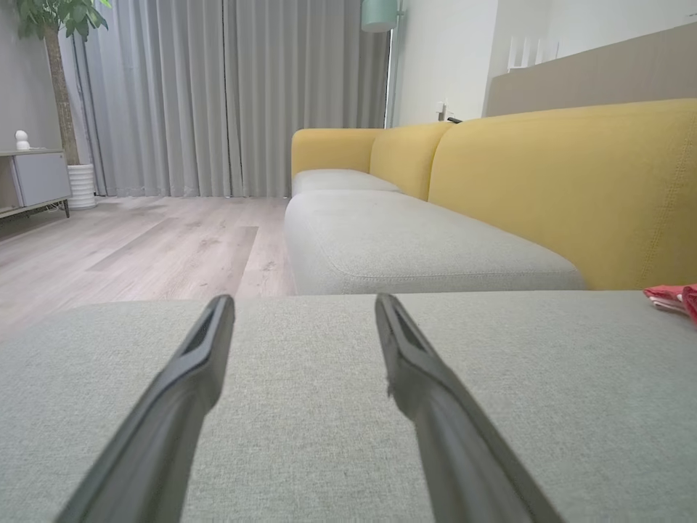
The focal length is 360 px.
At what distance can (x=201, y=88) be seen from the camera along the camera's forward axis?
3.294 m

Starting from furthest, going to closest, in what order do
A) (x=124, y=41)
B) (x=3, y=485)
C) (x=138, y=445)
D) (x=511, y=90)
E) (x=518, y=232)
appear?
(x=124, y=41) → (x=511, y=90) → (x=518, y=232) → (x=3, y=485) → (x=138, y=445)

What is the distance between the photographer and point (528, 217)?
1037 mm

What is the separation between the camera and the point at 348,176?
2.320 metres

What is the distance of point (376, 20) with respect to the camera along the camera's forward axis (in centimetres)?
292.2

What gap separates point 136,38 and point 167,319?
3864 mm

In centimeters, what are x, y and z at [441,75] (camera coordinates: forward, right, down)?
(237.1, 58.0, -118.5)

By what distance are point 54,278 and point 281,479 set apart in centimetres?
167.4

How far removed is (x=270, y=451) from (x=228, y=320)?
163 mm

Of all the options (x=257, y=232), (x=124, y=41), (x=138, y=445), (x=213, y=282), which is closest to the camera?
(x=138, y=445)

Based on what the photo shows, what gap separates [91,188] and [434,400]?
3496 mm

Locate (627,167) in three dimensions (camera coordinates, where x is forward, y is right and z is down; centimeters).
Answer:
(75.6, 54.5, -18.4)

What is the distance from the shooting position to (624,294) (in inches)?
21.69

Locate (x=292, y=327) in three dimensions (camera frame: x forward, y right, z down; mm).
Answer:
(366, -59, 70)

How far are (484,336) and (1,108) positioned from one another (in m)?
3.238

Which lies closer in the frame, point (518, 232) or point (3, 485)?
point (3, 485)

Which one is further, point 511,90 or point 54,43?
point 54,43

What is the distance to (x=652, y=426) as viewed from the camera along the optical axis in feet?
0.869

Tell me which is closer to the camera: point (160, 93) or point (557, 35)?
point (557, 35)

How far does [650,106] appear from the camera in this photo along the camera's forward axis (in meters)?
0.770

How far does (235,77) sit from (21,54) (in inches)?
66.77

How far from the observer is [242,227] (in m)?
2.362

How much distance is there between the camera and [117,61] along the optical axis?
309.7cm
